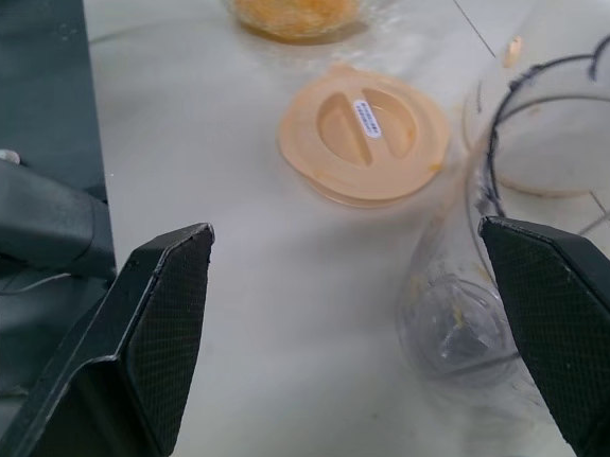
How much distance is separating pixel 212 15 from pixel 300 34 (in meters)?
0.091

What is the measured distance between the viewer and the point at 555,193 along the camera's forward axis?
33.7 centimetres

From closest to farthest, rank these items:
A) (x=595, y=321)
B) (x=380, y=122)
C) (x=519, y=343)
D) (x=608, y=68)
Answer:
(x=595, y=321)
(x=519, y=343)
(x=608, y=68)
(x=380, y=122)

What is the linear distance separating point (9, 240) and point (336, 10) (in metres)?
0.372

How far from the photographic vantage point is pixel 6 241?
397mm

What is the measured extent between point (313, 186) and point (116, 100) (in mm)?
183

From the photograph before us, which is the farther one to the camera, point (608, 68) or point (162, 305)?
point (608, 68)

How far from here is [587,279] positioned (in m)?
0.067

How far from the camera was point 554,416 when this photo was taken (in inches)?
2.97

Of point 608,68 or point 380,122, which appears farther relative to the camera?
point 380,122

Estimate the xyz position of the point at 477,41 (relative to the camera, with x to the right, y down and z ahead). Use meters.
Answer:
(0.177, -0.191, 0.424)

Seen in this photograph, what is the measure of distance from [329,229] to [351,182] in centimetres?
3.8

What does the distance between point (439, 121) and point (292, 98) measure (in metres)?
0.125

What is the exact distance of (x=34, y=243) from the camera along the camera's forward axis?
420mm

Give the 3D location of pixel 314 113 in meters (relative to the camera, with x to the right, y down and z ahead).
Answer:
(0.008, -0.089, 0.327)

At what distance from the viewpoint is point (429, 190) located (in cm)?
32.8

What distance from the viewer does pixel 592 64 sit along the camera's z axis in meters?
0.246

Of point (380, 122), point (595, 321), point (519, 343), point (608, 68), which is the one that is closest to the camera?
point (595, 321)

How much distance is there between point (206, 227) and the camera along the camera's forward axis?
10.0 cm

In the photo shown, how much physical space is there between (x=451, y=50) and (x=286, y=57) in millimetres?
166

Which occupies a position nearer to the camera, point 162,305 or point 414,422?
point 162,305

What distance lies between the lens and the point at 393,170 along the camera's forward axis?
31.0 centimetres

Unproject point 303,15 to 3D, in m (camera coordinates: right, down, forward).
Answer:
(-0.001, -0.188, 0.367)
